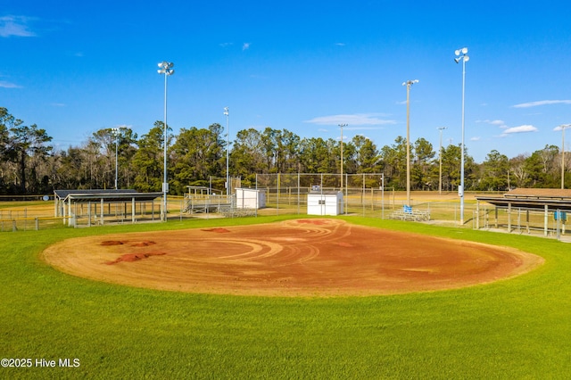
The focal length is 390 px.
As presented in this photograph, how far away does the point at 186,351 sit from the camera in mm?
8023

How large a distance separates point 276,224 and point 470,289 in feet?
68.4

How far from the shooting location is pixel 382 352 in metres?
8.01

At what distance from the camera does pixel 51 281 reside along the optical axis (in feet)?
43.6

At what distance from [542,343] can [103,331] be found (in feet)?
32.5

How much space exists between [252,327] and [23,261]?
12.4 m

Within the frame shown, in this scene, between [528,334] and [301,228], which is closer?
[528,334]

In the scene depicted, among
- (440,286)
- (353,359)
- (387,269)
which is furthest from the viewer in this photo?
(387,269)

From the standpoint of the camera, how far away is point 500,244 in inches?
870

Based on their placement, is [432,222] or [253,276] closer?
[253,276]

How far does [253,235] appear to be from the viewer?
2562cm

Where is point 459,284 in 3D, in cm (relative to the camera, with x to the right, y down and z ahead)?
(622, 336, 1375)

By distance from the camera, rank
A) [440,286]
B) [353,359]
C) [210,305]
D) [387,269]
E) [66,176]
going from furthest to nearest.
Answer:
[66,176] → [387,269] → [440,286] → [210,305] → [353,359]

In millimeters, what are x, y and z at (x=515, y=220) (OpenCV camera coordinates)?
(21379, 2864, 35875)

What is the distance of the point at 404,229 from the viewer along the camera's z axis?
29.3 metres

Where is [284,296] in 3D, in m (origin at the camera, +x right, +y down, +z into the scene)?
(-0.04, 3.35, 12.11)

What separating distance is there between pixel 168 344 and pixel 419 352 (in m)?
5.34

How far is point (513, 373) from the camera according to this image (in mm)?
7230

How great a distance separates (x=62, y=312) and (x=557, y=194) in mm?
46234

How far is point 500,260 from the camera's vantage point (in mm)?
17797

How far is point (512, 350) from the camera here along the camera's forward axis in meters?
8.19

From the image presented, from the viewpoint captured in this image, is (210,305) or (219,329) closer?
(219,329)

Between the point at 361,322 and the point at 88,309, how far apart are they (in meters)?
7.30
